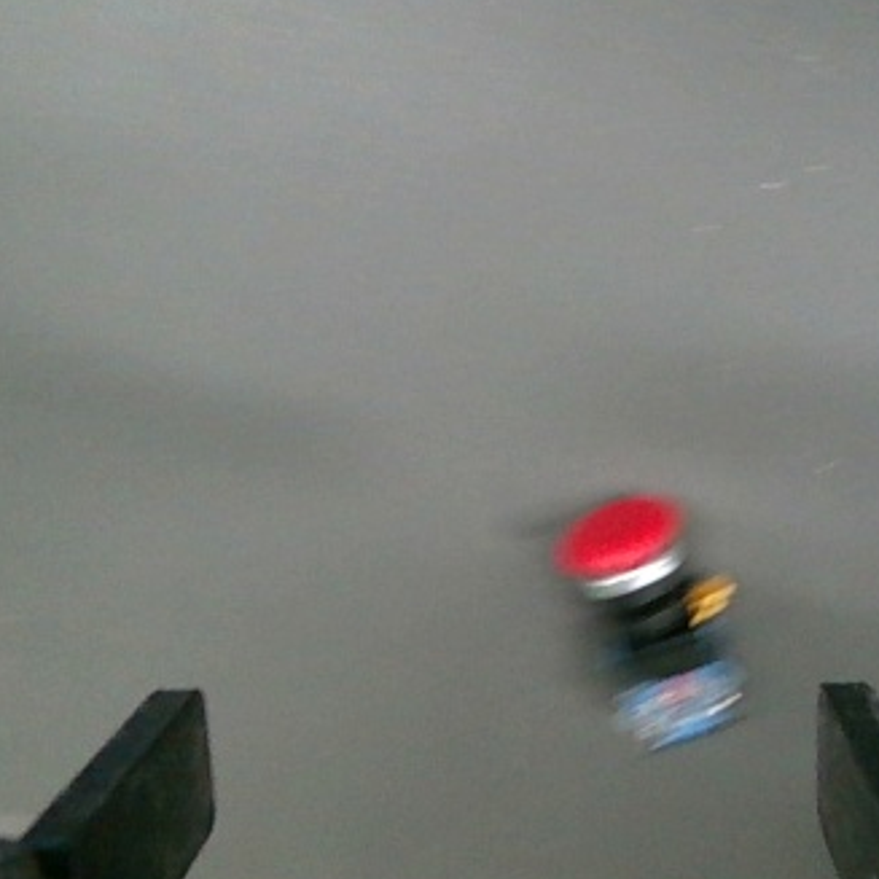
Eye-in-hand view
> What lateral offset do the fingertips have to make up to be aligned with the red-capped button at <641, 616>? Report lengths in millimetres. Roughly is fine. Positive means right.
29
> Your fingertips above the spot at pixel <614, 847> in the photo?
yes
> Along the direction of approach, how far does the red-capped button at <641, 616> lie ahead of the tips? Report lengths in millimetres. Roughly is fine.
172
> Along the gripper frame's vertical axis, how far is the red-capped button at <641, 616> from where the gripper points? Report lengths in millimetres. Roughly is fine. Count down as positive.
36
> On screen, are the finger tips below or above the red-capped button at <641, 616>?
below
